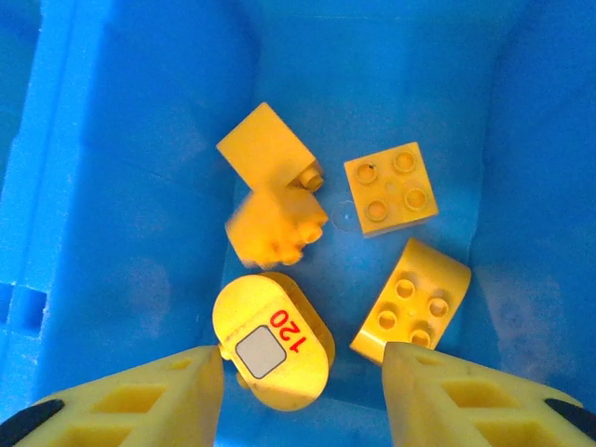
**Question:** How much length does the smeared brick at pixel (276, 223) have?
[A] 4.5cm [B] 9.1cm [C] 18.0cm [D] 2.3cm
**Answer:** A

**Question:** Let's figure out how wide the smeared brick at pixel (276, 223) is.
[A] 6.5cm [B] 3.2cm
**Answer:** B

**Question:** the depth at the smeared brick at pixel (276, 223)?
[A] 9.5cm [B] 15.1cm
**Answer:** B

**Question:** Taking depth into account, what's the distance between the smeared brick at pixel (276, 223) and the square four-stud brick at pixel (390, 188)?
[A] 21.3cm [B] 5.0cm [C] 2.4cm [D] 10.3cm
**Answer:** B

